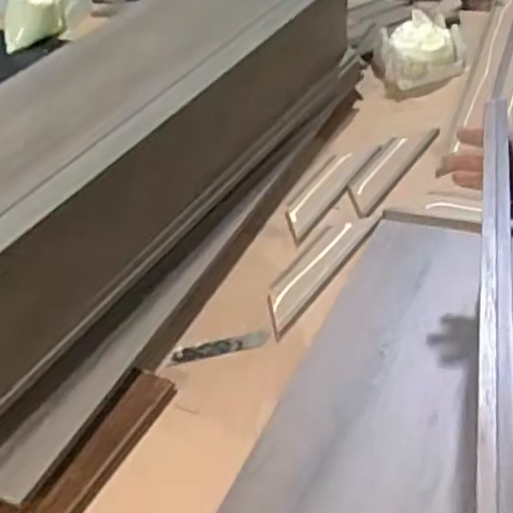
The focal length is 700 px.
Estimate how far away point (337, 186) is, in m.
0.82
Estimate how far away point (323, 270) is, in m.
0.73
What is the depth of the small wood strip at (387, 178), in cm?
86.2
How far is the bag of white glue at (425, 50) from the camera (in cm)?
100.8
